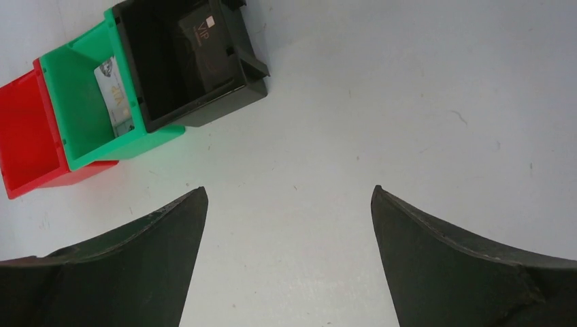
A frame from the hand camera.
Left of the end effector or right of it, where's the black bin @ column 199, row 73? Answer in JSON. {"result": "left"}
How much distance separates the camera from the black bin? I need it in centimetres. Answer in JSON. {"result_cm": 34.5}
